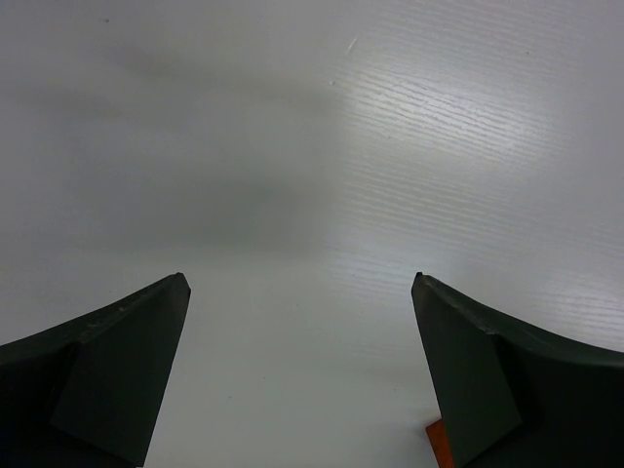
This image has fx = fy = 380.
Comparing how far pixel 450,96 and pixel 81,410 are from the camera, the farther is pixel 450,96.
The camera depth at pixel 276,332 is two hundred seventy-one millimetres.
Of the two, pixel 490,63 and pixel 431,416, the one nearest the camera is pixel 490,63.
The range from the camera to pixel 19,187 is two hundred twenty-one millimetres.
The distance of pixel 19,187 from pixel 167,108 is about one hundred one millimetres.
